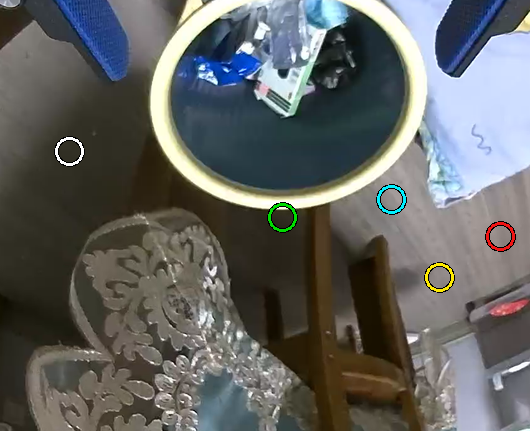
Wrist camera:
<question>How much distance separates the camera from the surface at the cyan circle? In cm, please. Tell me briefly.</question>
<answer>84.7 centimetres.</answer>
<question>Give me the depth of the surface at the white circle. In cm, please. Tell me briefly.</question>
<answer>Roughly 69.3 centimetres from the viewpoint.</answer>
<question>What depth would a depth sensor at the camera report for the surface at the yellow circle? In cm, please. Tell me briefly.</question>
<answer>116.0 centimetres or so.</answer>
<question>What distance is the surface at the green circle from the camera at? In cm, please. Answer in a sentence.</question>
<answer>It's about 87.7 centimetres away.</answer>
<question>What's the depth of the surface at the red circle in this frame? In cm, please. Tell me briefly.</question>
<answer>100.6 centimetres from the camera.</answer>
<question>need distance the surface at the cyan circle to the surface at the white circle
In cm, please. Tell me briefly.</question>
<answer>Around 70.6 centimetres, point to point.</answer>
